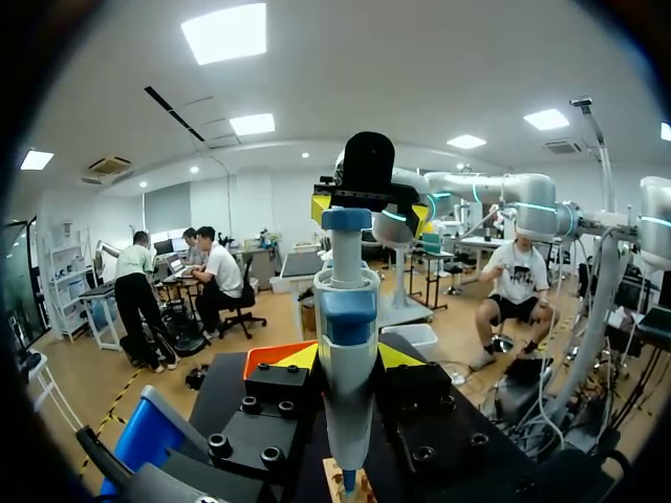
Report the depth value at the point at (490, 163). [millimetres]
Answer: 4629 millimetres
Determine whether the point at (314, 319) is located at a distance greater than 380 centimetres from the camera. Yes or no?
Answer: No
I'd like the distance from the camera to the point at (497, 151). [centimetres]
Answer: 362.1 centimetres
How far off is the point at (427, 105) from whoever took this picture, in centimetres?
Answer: 222.2 centimetres
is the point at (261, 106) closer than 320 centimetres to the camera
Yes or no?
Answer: Yes
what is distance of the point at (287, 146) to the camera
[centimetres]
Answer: 342.2 centimetres
